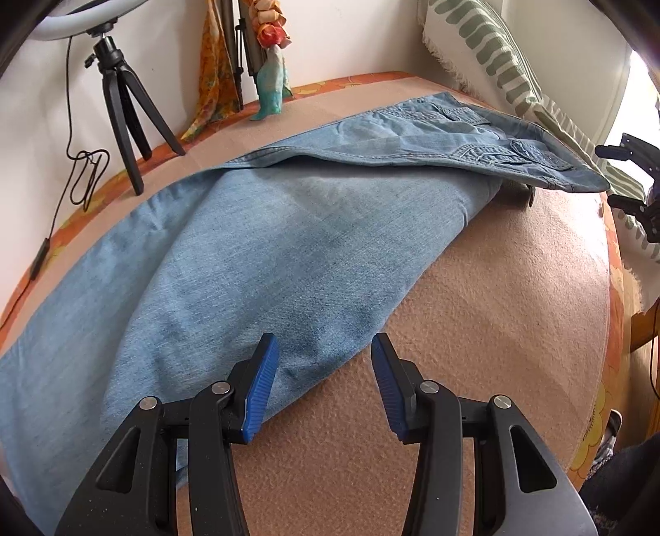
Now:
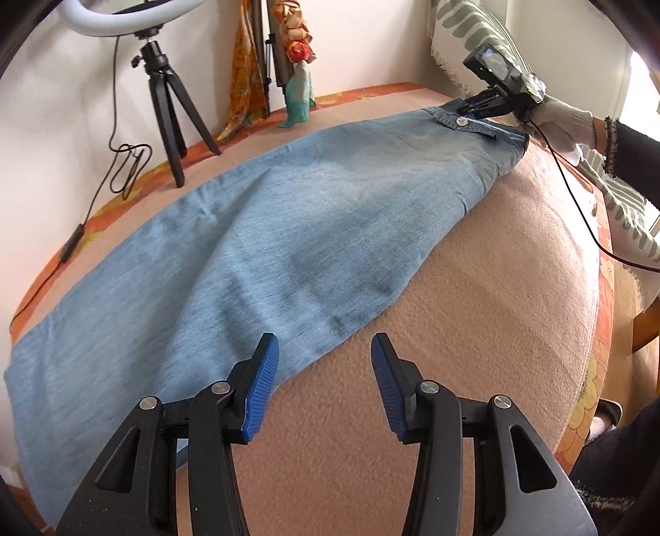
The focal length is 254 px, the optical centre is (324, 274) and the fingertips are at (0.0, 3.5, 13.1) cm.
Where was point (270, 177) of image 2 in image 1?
[225, 181]
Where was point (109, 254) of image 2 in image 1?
[65, 275]
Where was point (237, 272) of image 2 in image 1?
[174, 310]
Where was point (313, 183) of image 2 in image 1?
[276, 185]
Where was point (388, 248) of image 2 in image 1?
[365, 272]
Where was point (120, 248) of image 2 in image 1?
[74, 269]
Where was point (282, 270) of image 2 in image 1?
[228, 305]
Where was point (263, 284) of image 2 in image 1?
[204, 325]
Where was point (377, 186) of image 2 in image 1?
[355, 186]
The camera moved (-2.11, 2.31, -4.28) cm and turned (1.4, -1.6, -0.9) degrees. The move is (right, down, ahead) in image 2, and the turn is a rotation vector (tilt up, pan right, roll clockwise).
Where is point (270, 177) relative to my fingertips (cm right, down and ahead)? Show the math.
Match in image 1: (225, 181)
Lens distortion: too large to triangulate
Estimated depth ≈ 24.6 cm
Right of the camera ≈ -5.6 cm
Down from the camera ≈ -10.0 cm
Offset = (right, down, depth) − fingertips = (-5.6, -10.0, 24.6) − (0.0, 3.5, 13.1) = (-5.6, -13.5, 11.5) cm
Between the fingers? no
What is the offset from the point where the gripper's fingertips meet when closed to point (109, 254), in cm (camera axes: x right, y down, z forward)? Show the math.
Match in image 1: (65, 275)
Lens distortion: too large to triangulate
Estimated depth ≈ 20.9 cm
Right of the camera ≈ -24.3 cm
Down from the camera ≈ -2.3 cm
Offset = (right, down, depth) − fingertips = (-24.3, -2.3, 20.9) − (0.0, 3.5, 13.1) = (-24.3, -5.8, 7.8) cm
Between the fingers? no
